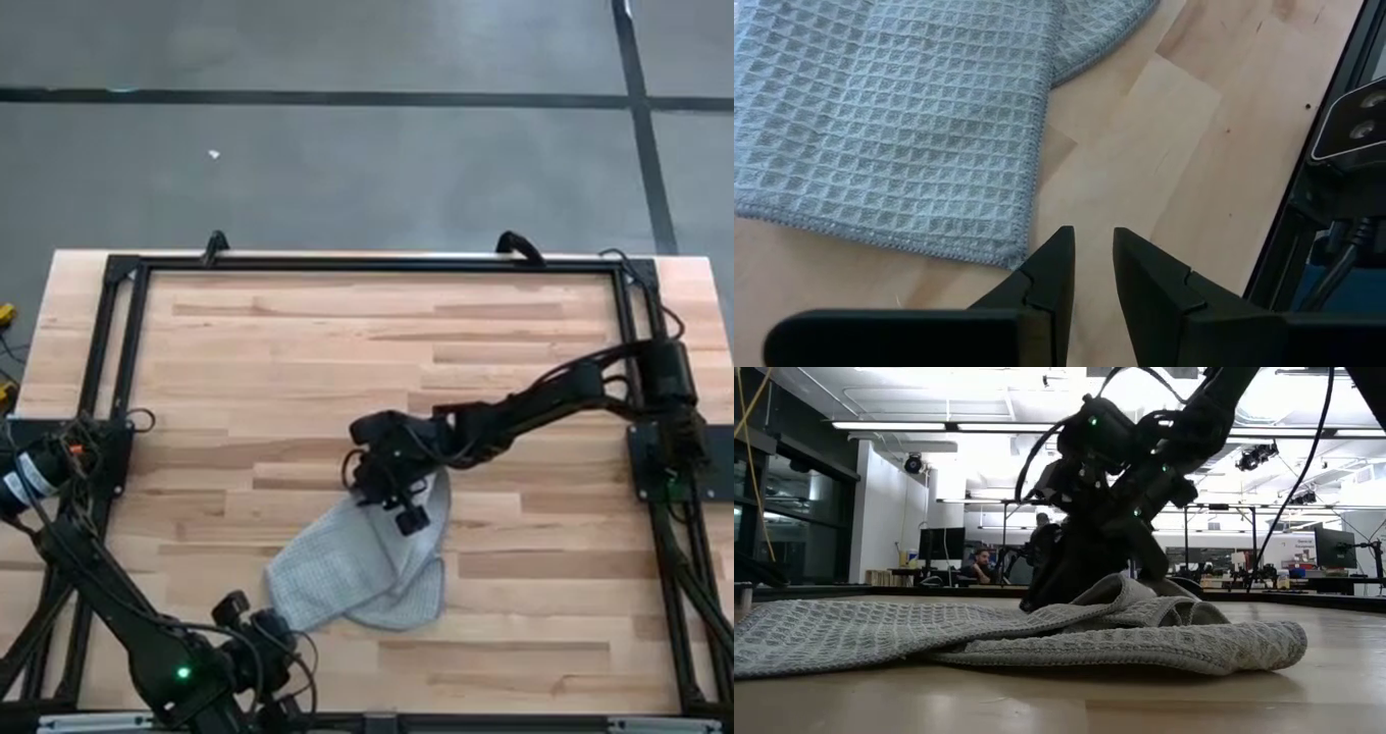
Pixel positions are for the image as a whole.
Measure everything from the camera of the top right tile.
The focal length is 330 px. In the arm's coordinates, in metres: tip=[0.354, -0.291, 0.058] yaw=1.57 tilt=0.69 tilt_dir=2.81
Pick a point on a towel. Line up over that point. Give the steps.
Towel: pixel (887, 132)
Going straight down, the gripper lands at: (1061, 255)
Error right in the picture ≈ -0.079 m
Error up in the picture ≈ 0.052 m
Picture right, in the arm's axes = (cos(yaw), sin(yaw)) = (cos(1.57), sin(1.57)) = (0.001, 1.000)
Picture up, in the arm's axes = (-sin(yaw), cos(yaw)) = (-1.000, 0.001)
Move = error right × picture right + error up × picture up = -0.079 × (0.001, 1.000) + 0.052 × (-1.000, 0.001) = (-0.052, -0.079) m
Target = tip + move = (0.354, -0.291) + (-0.052, -0.079) = (0.302, -0.370) m
Distance to move = √((-0.052)² + (-0.079)²) = 0.095 m
Lined up to begin with (within 0.02 m)? 0.095 ≥ 0.02, so no
